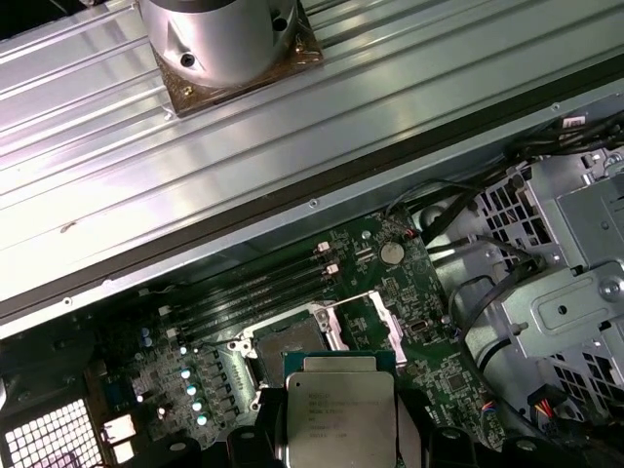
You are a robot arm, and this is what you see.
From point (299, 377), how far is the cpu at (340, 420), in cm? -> 2.2 cm.
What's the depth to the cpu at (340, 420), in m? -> 0.142 m.
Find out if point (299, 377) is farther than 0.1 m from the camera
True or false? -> True.
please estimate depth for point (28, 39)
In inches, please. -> 16.0 in.
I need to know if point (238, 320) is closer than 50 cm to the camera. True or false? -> True.
